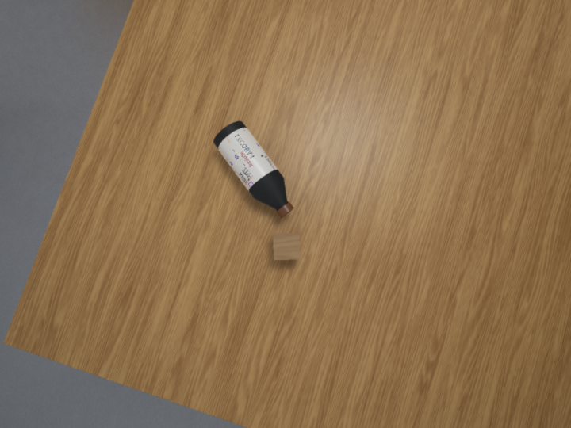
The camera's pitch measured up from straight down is 4°.
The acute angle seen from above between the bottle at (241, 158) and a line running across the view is 54°.
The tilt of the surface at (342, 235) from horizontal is 0°.
